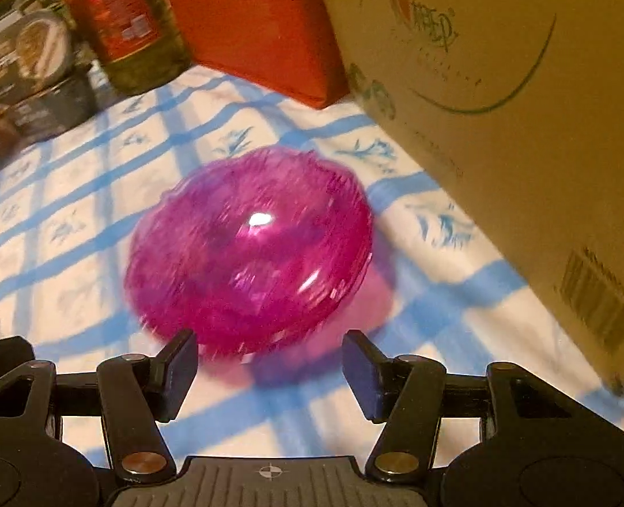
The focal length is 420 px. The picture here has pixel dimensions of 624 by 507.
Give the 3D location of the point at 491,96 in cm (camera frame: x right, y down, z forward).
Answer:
(10.1, -8.5, 21.3)

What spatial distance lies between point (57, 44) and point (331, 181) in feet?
1.72

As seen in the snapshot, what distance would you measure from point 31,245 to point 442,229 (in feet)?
1.49

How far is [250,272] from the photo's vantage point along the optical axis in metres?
0.34

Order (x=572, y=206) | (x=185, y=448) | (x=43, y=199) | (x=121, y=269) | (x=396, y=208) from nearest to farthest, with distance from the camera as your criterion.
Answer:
(x=572, y=206)
(x=185, y=448)
(x=396, y=208)
(x=121, y=269)
(x=43, y=199)

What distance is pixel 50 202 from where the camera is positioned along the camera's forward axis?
0.49m

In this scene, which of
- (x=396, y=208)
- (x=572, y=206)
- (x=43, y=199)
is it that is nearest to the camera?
(x=572, y=206)

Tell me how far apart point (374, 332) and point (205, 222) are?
0.555 feet

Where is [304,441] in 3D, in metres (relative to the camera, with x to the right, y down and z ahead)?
(-0.003, 0.115, 0.247)

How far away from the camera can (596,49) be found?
0.12 meters

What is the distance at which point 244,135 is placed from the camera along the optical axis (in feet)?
1.54

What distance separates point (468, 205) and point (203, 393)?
238 millimetres

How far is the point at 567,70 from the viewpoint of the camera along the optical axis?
14.7 cm

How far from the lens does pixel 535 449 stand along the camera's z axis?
0.06 meters

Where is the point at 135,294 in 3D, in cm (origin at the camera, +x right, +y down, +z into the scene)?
(-12.8, 3.1, 29.6)

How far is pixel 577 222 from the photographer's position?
7.59 inches

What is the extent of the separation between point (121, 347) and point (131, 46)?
1.620ft

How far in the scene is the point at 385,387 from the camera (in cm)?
9.9

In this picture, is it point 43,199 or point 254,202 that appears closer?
point 254,202

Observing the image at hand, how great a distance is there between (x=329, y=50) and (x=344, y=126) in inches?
3.38

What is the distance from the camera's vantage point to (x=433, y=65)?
0.26 m

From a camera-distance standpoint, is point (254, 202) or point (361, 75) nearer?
point (254, 202)

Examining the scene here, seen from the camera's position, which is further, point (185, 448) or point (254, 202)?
point (254, 202)
